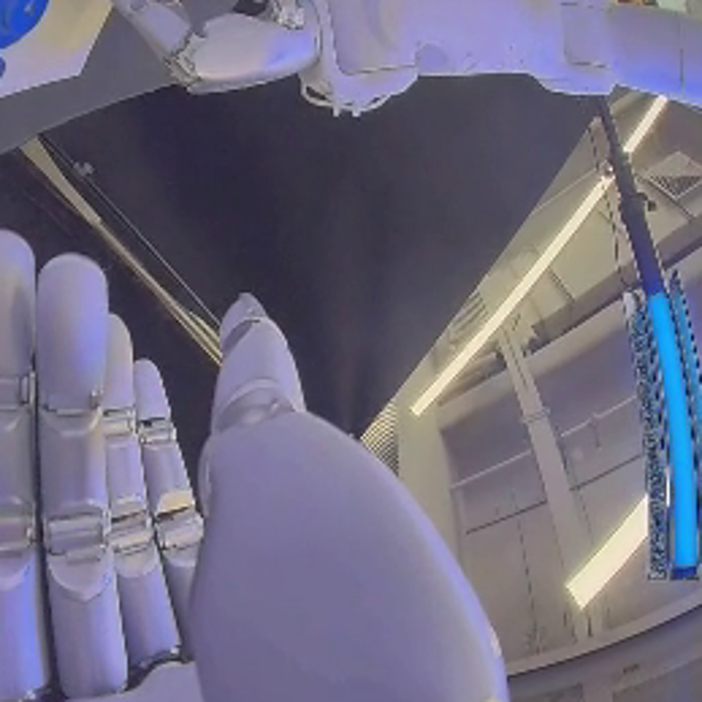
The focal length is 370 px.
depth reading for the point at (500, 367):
3.050 metres
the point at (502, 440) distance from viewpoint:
2.781 metres
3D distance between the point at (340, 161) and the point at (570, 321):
2.731 metres
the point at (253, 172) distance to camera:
0.938 metres
